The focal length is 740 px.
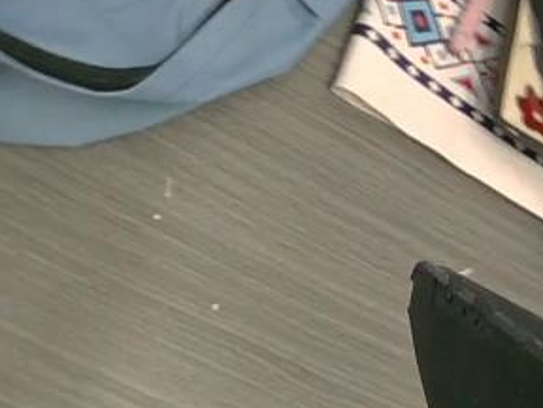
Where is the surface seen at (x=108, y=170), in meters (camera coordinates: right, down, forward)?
(-0.085, -0.017, 0.379)

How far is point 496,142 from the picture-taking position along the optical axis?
49.2 cm

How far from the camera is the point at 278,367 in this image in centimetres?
38.9

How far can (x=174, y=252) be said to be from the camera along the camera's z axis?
38.2cm

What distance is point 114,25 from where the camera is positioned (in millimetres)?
358

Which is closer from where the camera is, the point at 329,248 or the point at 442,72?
the point at 329,248

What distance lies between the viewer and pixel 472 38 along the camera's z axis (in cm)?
50.7

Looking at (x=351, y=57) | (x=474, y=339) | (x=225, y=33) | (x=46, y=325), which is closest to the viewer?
(x=474, y=339)

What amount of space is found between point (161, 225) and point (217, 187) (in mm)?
40

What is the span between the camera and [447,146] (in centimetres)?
47.4

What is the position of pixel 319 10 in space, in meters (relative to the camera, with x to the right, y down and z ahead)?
(0.027, -0.112, 0.432)

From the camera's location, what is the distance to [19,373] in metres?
0.334

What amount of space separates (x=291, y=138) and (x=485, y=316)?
1.057ft

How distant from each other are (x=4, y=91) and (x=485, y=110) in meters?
0.308

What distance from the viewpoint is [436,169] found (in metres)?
0.471

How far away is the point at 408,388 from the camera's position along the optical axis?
419mm

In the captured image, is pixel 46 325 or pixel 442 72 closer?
pixel 46 325

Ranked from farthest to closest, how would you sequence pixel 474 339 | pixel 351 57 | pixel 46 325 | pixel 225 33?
pixel 351 57 → pixel 225 33 → pixel 46 325 → pixel 474 339

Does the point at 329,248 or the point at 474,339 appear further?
the point at 329,248

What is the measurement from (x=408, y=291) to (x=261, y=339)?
98 mm

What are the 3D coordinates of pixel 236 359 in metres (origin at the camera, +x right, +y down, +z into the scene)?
(-0.018, 0.079, 0.381)

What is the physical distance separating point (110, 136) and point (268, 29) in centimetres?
10.9

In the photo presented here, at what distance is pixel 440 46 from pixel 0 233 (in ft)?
1.009
